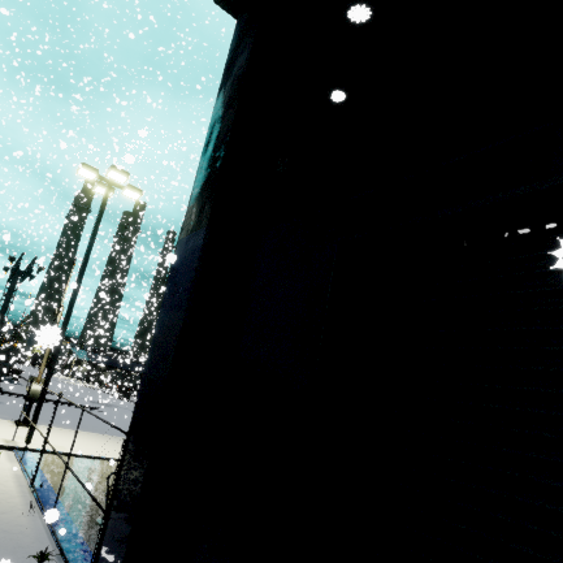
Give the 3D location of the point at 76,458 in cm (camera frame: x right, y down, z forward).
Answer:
(-680, 581, 1268)

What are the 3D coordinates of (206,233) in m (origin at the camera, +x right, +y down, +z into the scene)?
(-1.09, -0.65, 5.68)

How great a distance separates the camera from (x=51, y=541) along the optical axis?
6340 millimetres

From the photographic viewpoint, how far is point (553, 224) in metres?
13.2

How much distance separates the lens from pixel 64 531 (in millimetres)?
5459

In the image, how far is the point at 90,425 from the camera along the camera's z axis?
2244 cm

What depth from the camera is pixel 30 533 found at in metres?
6.41

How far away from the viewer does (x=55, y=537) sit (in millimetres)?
6344

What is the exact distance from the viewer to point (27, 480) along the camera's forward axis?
9.13 m

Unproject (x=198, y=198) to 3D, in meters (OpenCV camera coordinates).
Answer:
(-1.33, -1.26, 6.32)

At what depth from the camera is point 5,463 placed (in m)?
10.2

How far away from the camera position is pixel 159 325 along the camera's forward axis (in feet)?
19.3
